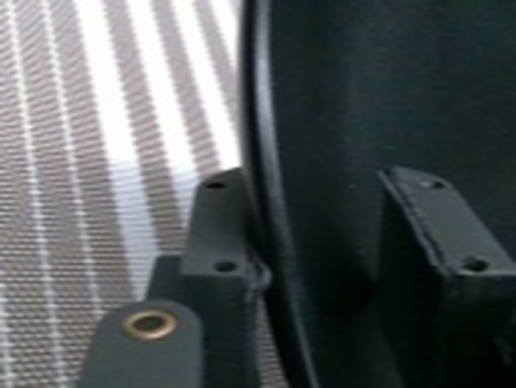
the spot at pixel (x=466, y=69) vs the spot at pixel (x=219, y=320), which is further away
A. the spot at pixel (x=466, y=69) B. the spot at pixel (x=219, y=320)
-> A. the spot at pixel (x=466, y=69)
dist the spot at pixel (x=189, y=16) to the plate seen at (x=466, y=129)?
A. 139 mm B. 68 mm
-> A. 139 mm
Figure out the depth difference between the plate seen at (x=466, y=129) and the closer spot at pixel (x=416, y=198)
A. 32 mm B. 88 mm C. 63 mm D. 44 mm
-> B. 88 mm
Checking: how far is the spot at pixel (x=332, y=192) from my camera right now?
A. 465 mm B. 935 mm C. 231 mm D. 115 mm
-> D. 115 mm
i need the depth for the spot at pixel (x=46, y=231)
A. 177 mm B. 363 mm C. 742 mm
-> A. 177 mm
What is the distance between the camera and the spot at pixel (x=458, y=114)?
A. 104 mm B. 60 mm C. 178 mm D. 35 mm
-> C. 178 mm
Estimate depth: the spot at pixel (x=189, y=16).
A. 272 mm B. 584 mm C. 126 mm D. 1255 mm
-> A. 272 mm
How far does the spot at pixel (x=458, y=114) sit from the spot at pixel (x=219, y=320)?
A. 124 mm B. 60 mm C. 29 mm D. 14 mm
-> A. 124 mm
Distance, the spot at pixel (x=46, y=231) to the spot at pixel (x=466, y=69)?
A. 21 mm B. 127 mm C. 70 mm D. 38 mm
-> B. 127 mm
